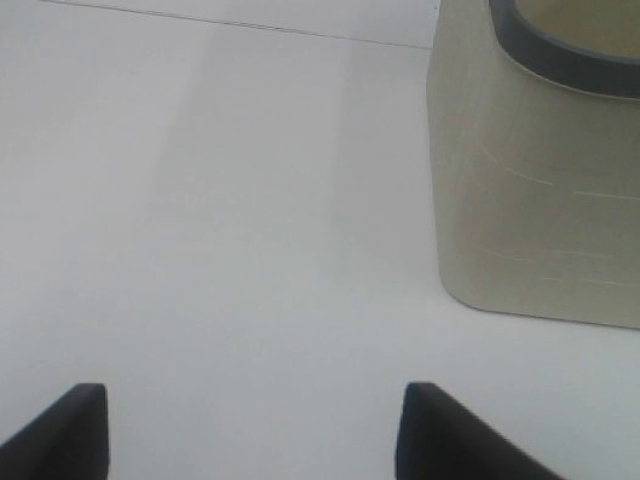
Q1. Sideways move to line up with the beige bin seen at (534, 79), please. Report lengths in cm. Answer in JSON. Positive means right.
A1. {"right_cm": 13.8}

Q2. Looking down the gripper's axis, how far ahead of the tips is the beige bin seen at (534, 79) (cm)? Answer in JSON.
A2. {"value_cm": 20.1}

